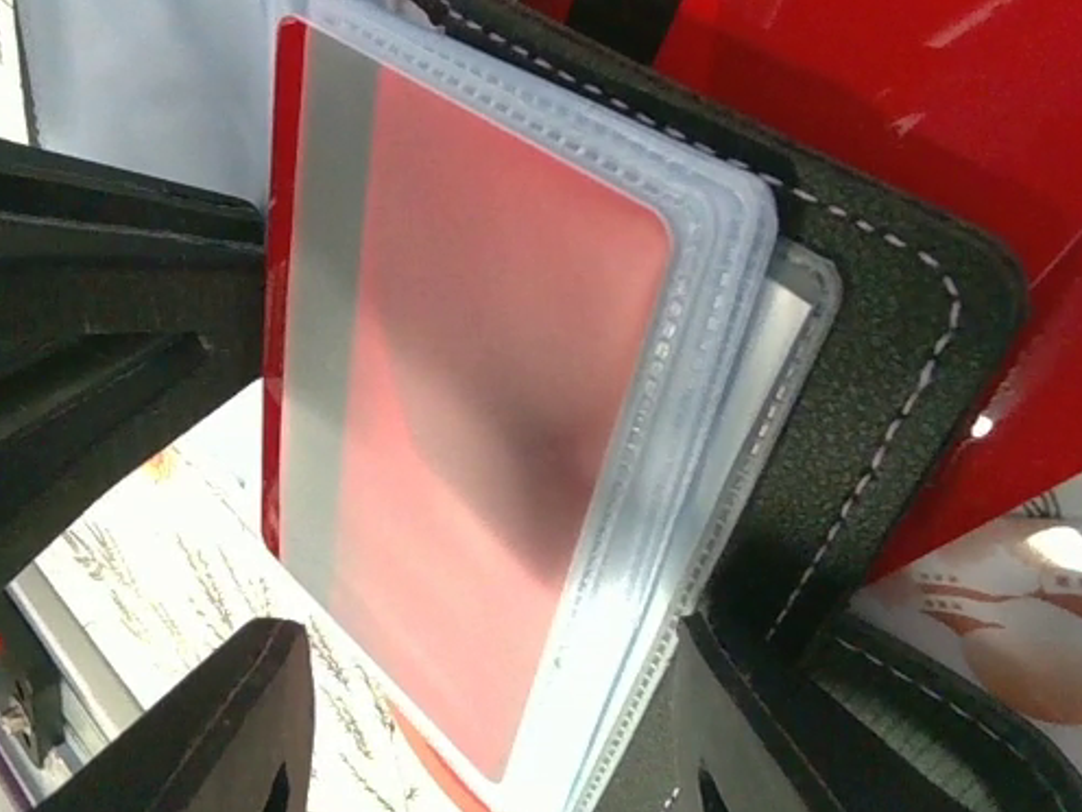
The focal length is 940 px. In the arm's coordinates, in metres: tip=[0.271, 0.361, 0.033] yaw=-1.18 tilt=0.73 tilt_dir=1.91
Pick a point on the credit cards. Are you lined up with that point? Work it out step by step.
Credit cards: at (474, 433)
Spot straight below the gripper: (569, 614)
Error right in the picture ~ -0.013 m
Error up in the picture ~ 0.019 m
Picture right, in the arm's axes = (cos(yaw), sin(yaw)) = (cos(-1.18), sin(-1.18)) = (0.381, -0.925)
Picture up, in the arm's axes = (-sin(yaw), cos(yaw)) = (0.925, 0.381)
Move = error right * picture right + error up * picture up = -0.013 * (0.381, -0.925) + 0.019 * (0.925, 0.381) = (0.013, 0.019) m
Target = tip + move = (0.271, 0.361) + (0.013, 0.019) = (0.284, 0.380) m
Distance to move = sqrt(0.013**2 + 0.019**2) = 0.023 m
Lined up (within 0.02 m)? 0.023 >= 0.02, so no
